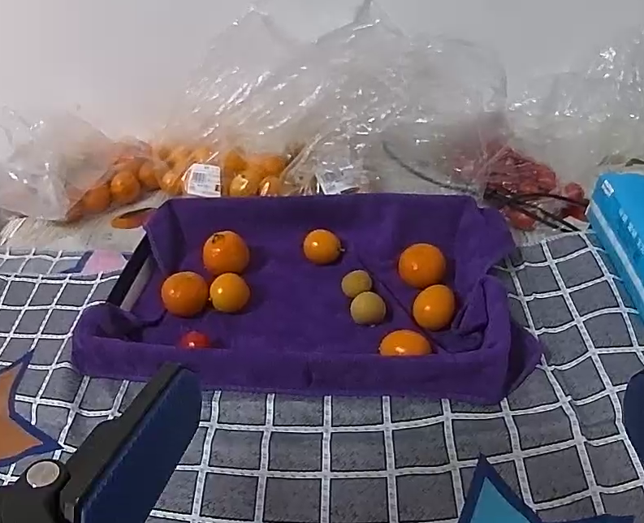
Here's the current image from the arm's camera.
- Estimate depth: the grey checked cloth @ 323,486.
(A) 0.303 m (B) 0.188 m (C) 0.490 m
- (A) 0.303 m
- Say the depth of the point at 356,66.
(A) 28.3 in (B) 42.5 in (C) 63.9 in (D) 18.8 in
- (D) 18.8 in
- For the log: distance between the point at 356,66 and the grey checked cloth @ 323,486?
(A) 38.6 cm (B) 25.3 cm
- (A) 38.6 cm
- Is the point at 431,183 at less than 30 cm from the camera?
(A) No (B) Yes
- (A) No
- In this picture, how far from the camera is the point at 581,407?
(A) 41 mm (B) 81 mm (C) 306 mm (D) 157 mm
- (C) 306 mm
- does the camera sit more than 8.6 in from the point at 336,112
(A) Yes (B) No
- (A) Yes
